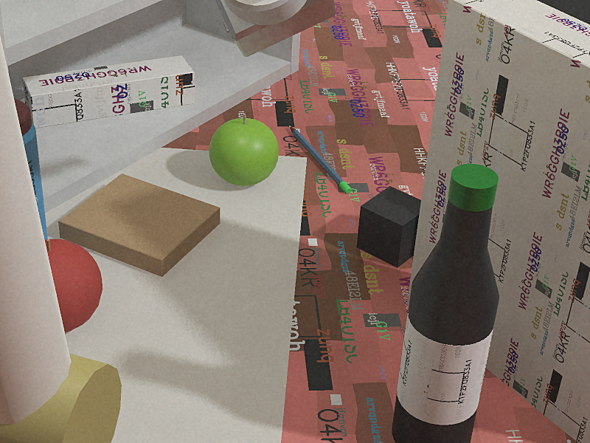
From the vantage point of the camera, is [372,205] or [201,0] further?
[201,0]

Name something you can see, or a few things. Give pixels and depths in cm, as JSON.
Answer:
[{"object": "pencil", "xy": [321, 161], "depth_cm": 109.7}]

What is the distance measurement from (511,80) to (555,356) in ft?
0.69

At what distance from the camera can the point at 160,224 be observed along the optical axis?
0.96 meters

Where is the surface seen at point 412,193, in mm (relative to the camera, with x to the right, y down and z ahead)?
(121, -29, 1066)

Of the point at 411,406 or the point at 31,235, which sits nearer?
the point at 31,235

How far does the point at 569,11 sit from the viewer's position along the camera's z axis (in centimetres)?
312.2

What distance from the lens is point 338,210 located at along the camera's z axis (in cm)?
103.3

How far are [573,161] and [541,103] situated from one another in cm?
4.5

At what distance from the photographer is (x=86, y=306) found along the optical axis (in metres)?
0.83

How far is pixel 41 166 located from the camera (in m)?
1.04

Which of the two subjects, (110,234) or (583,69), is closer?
(583,69)

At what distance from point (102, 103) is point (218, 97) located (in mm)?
137

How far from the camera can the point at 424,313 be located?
0.70 m

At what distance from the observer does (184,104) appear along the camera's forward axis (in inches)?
45.76

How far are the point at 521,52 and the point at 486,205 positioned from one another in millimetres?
125

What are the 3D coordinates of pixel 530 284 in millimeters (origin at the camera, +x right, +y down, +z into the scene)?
(176, 47, 776)

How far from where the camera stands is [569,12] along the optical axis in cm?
311.2
